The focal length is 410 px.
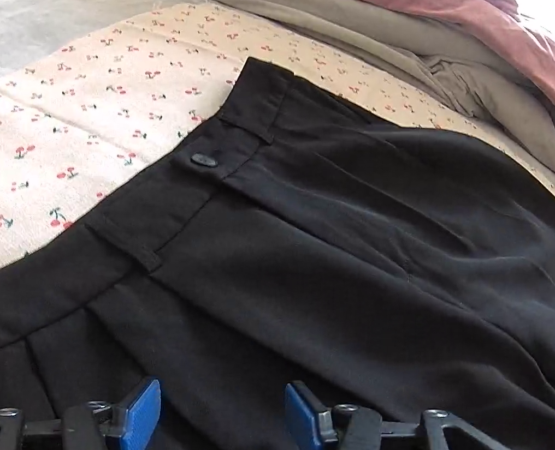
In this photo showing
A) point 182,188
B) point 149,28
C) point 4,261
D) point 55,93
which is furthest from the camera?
point 149,28

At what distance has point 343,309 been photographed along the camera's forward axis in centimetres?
19.4

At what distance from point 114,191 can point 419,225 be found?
0.197m

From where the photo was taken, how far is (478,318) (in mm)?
201

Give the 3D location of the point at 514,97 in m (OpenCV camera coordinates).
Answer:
(0.360, -0.206, 0.521)

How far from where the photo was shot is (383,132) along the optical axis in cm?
31.9

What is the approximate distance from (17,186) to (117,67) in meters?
0.181

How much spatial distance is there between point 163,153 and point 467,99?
48.0 centimetres

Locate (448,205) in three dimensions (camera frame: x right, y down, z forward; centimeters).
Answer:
(13.5, -2.0, 30.4)

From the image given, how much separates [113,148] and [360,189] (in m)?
0.166

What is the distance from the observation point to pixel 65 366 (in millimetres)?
134

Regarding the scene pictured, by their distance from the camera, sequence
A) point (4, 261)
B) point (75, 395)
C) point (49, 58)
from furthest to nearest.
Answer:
point (49, 58) > point (4, 261) > point (75, 395)

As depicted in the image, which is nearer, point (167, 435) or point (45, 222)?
point (167, 435)

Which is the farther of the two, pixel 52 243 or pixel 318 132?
pixel 318 132

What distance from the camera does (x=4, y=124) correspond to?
240 millimetres

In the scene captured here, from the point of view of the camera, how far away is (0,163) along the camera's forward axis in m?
0.213

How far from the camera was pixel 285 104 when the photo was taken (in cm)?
31.6

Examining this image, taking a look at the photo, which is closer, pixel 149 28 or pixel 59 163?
pixel 59 163

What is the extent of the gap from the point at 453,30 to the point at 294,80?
35.0 cm

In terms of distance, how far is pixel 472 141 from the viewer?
0.345 meters

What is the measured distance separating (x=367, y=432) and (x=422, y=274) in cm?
16.1

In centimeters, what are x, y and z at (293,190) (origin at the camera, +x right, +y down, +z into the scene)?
(1.0, -2.1, 24.7)

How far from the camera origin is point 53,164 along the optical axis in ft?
0.734
